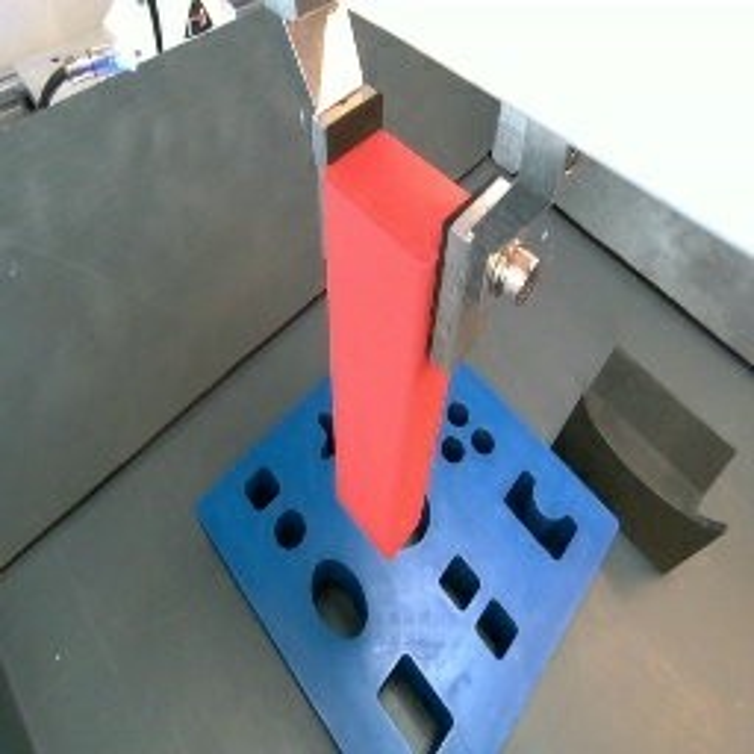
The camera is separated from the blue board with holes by 0.304 metres.
